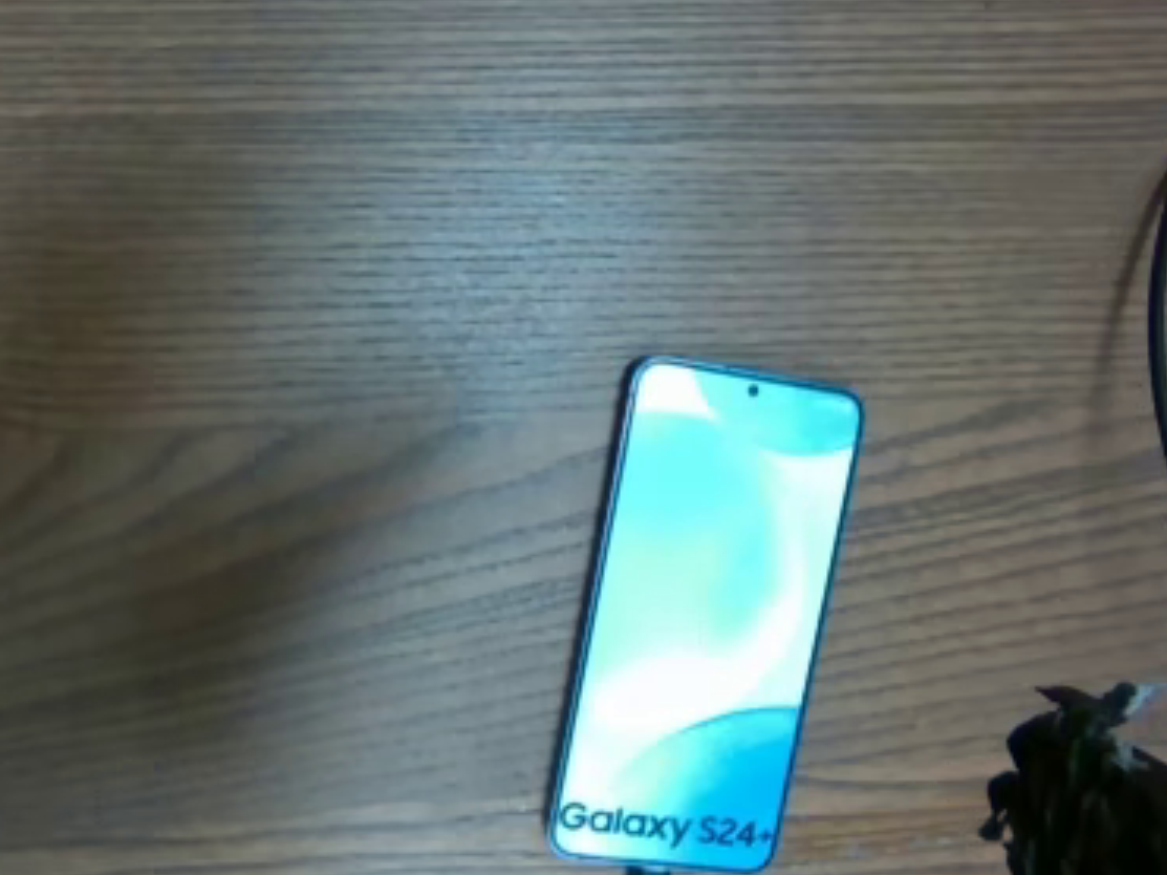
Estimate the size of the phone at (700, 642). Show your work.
Actual size ≈ 15.8 cm
Edge pixels: (658, 867), (751, 372)
Size in pixels = sqrt((751 - 658)^2 + (867 - 372)^2) = 504 px
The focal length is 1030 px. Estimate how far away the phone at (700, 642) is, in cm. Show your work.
Distance from the camera = focal length * actual size / size in pixels = 1030 * 15.8 / 504 = 32.3 cm
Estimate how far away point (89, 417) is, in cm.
29.2
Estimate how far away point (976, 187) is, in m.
0.321
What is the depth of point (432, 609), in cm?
31.2
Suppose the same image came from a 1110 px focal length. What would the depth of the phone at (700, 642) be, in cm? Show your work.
Distance from the camera = focal length * actual size / size in pixels = 1110 * 15.8 / 504 = 34.8 cm
